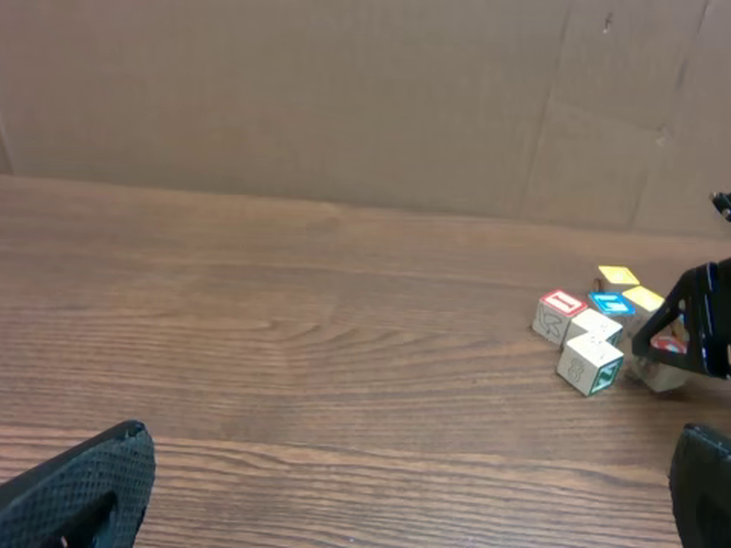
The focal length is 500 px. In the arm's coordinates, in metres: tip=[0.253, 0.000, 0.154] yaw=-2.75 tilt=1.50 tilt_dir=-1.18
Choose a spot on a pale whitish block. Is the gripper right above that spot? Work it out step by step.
Pale whitish block: at (591, 360)
Where the gripper would land: below the image
Error right in the image ≈ 0.146 m
Error up in the image ≈ 0.208 m
Image right, in the arm's axes = (cos(yaw), sin(yaw)) = (cos(-2.75), sin(-2.75)) = (-0.924, -0.382)
Image up, in the arm's axes = (-sin(yaw), cos(yaw)) = (0.382, -0.924)
Move = error right * image right + error up * image up = 0.146 * (-0.924, -0.382) + 0.208 * (0.382, -0.924) = (-0.055, -0.248) m
New position = tip + move = (0.253, 0.000) + (-0.055, -0.248) = (0.198, -0.248) m
Distance to move = sqrt((-0.055)^2 + (-0.248)^2) = 0.254 m
Lined up (within 0.02 m)? 0.254 >= 0.02, so no
